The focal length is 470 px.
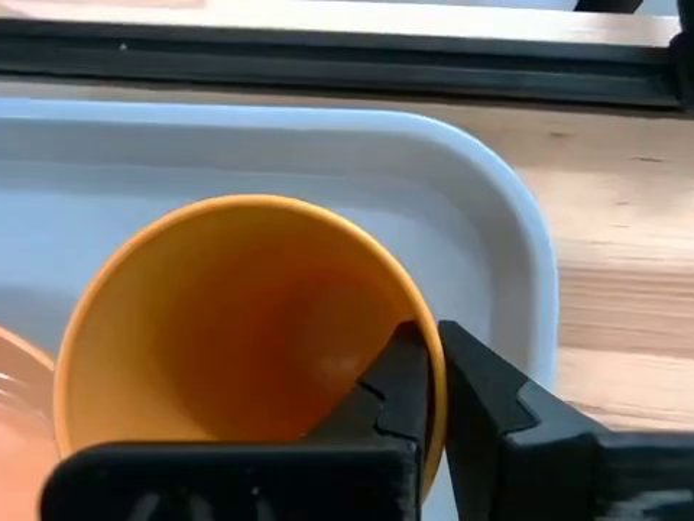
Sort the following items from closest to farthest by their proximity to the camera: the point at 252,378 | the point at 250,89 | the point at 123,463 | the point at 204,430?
1. the point at 123,463
2. the point at 204,430
3. the point at 252,378
4. the point at 250,89

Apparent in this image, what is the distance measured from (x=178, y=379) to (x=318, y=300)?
4.8 centimetres

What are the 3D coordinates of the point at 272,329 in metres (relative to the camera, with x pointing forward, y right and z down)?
(0.153, -0.024, 0.022)

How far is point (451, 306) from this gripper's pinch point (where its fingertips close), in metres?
0.084

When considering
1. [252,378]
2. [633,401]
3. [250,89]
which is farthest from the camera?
[250,89]

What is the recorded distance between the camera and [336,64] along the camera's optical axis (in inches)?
7.71

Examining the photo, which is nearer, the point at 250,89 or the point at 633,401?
the point at 633,401

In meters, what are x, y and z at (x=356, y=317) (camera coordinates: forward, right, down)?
(0.152, 0.003, 0.019)

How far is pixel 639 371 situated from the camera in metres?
0.179

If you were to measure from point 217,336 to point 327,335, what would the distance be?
3.6cm

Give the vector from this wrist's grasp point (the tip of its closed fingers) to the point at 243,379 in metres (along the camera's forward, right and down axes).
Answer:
(0.038, -0.051, 0.018)

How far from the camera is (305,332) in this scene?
156mm

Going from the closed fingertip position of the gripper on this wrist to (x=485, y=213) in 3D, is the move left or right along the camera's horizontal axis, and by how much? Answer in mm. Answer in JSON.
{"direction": "right", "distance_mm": 36}

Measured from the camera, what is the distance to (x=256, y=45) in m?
0.203

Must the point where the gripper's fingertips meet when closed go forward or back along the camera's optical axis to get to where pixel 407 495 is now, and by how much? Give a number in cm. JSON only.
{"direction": "back", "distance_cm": 7.3}

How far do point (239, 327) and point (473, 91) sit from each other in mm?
132

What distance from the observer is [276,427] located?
14.6 centimetres

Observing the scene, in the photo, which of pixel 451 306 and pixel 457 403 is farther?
pixel 451 306

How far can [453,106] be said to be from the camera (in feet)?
0.642

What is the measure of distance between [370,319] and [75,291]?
14.3 centimetres

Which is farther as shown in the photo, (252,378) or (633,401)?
(633,401)

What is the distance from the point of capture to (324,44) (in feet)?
0.644

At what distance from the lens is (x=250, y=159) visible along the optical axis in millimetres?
205

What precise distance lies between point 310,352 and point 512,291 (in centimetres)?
8.2

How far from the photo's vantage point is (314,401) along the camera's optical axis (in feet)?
0.510

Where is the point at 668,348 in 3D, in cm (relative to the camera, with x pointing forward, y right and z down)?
(17.9, 13.1, 3.6)

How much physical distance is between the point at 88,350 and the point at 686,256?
0.209 metres
